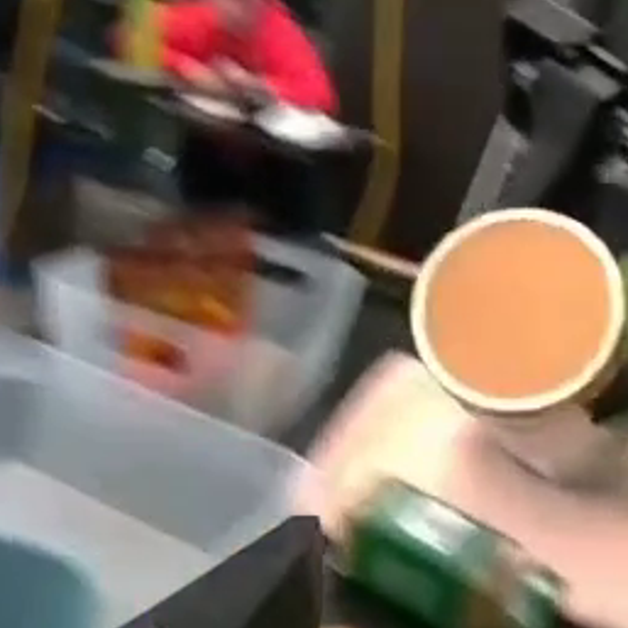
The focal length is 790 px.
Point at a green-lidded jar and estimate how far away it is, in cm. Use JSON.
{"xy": [433, 558], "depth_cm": 36.3}
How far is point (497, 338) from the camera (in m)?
0.235
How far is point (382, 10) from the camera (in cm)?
284.2
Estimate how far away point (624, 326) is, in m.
0.226
